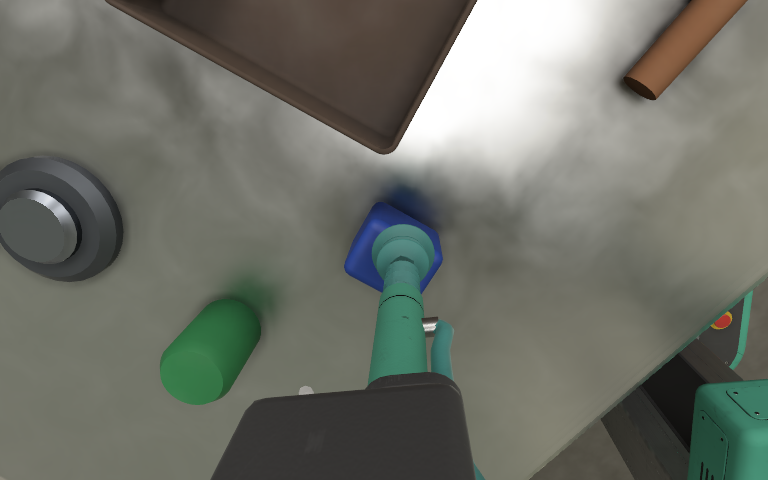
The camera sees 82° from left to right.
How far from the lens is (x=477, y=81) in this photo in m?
0.27

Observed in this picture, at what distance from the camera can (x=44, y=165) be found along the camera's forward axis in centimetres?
28.8

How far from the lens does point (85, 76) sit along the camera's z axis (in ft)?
0.92

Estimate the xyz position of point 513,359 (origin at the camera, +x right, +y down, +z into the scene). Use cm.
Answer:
(9.7, 8.9, 32.9)

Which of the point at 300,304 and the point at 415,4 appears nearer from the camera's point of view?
the point at 415,4

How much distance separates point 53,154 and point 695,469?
64.9cm

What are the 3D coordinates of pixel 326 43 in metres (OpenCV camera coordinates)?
(-0.034, -0.115, 0.259)

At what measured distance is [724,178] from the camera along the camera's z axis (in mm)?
277

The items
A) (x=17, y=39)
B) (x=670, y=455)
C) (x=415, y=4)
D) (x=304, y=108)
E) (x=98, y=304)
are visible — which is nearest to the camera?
(x=304, y=108)

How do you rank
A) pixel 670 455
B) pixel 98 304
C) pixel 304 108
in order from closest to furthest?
pixel 304 108 → pixel 98 304 → pixel 670 455

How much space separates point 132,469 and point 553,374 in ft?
1.21

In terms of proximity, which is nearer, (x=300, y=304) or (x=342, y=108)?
(x=342, y=108)

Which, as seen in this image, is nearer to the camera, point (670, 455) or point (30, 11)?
point (30, 11)

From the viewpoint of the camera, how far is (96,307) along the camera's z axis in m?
0.34

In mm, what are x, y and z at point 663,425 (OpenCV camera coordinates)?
(490, 325, 774)

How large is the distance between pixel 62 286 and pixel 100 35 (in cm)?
18.4

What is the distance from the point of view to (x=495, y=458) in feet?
1.18

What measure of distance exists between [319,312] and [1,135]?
0.800 ft

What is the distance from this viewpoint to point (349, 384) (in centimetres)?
34.5

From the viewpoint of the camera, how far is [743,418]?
400 millimetres

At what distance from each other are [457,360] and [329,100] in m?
0.21

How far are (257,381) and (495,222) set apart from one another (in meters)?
0.22

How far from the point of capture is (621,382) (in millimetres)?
330
